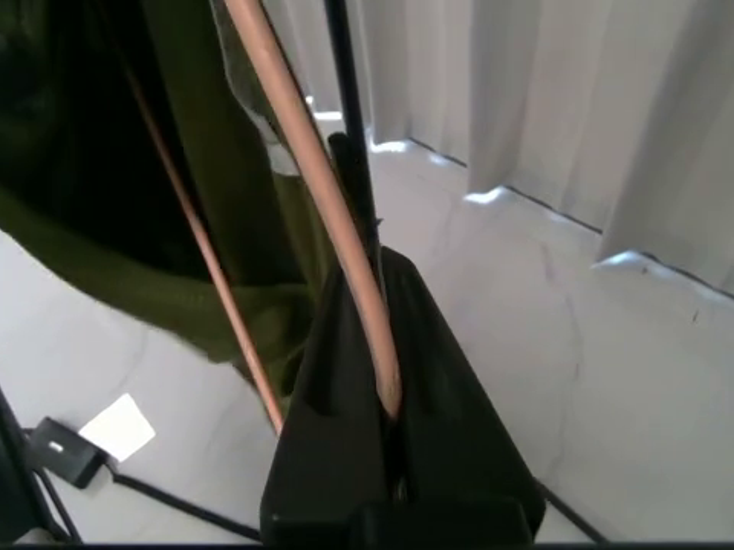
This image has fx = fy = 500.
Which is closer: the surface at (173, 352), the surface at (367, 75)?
the surface at (173, 352)

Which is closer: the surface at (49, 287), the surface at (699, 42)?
the surface at (699, 42)

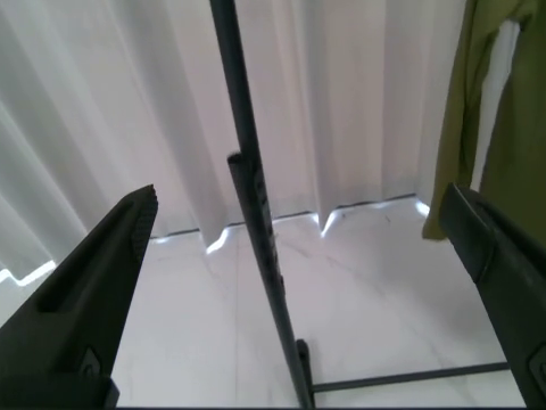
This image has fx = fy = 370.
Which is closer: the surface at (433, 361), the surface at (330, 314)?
the surface at (433, 361)

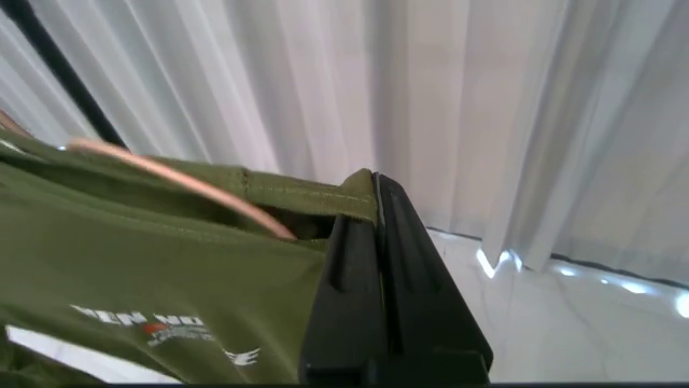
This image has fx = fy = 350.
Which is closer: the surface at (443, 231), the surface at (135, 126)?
the surface at (443, 231)

